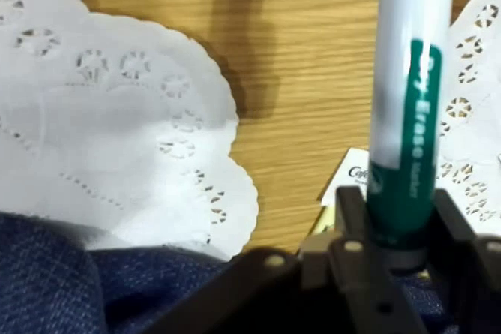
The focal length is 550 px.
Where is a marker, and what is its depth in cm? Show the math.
Position in the image: (391, 208)
Edge pixels: (374, 67), (443, 72)
Size in the image = √((443 − 374)² + (72 − 67)²) = 69 px
True size ≈ 1.7 cm
Depth = focal length × true size ÷ size in the image = 550 × 1.7 ÷ 69 = 13.6 cm
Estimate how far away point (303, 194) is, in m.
0.279
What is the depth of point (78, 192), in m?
0.238
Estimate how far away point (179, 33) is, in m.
0.205
